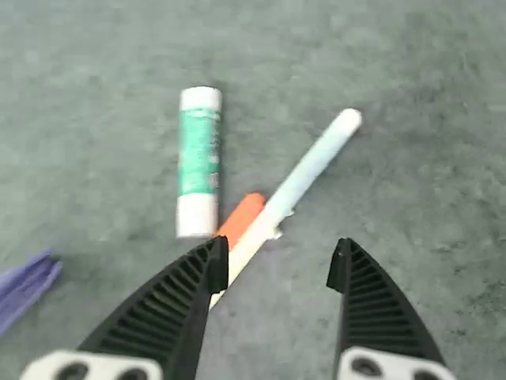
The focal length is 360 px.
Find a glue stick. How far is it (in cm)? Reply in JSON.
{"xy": [201, 102], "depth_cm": 20.7}
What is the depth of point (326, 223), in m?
0.196
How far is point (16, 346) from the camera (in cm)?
22.1
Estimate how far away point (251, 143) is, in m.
0.213
